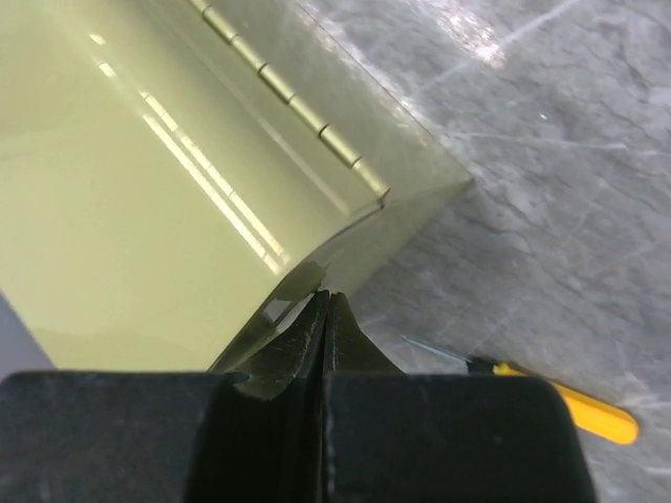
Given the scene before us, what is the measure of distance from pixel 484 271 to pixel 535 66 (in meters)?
0.13

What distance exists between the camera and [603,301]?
0.797 ft

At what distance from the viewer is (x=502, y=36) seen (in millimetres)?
238

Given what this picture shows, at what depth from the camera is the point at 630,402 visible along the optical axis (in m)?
0.25

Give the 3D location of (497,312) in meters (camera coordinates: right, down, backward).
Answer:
(0.101, 0.042, -0.270)

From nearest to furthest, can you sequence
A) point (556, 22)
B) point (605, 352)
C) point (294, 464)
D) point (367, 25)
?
point (294, 464)
point (556, 22)
point (605, 352)
point (367, 25)

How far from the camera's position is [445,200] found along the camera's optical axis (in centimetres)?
26.4

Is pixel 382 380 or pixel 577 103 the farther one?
pixel 577 103

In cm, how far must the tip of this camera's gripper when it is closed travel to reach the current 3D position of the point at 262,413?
10.4

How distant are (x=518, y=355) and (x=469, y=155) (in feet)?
0.44

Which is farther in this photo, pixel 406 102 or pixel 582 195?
pixel 406 102

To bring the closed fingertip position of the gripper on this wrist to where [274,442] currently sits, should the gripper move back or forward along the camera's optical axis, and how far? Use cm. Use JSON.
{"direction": "back", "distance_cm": 9.6}

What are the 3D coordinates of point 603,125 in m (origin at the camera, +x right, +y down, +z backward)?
(0.144, -0.069, -0.226)

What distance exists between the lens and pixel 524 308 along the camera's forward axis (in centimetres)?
26.2

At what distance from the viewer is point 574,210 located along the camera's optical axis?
9.45 inches

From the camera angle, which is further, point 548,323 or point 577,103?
point 548,323

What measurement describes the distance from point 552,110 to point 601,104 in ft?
0.08

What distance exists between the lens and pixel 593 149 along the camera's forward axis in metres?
0.23

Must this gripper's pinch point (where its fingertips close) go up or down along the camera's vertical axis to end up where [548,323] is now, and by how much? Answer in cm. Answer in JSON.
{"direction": "down", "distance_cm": 2.8}

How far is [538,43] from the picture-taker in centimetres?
23.1

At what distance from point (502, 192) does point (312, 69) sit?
0.15 metres

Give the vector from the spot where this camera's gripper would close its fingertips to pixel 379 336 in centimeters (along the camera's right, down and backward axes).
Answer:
(3.2, 4.7, -16.0)

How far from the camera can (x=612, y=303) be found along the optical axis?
241 millimetres

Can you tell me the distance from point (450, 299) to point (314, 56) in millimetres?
193

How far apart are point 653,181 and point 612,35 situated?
0.268ft

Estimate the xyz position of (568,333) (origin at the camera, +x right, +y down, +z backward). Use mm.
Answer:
(140, 53, -254)

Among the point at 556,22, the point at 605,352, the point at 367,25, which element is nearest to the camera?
the point at 556,22
